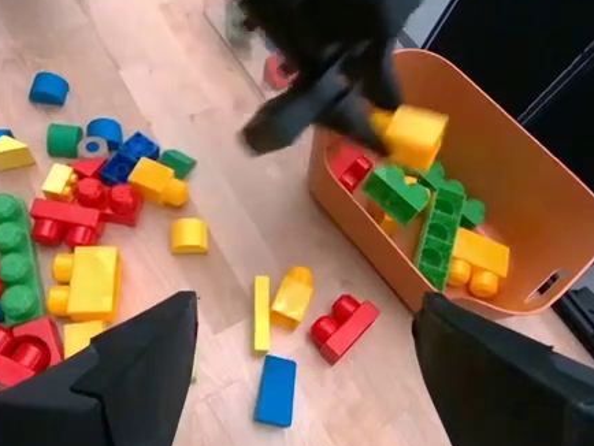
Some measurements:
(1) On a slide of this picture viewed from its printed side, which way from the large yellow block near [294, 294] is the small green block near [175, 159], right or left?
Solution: left
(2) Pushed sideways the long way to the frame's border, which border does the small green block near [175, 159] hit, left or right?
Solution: right
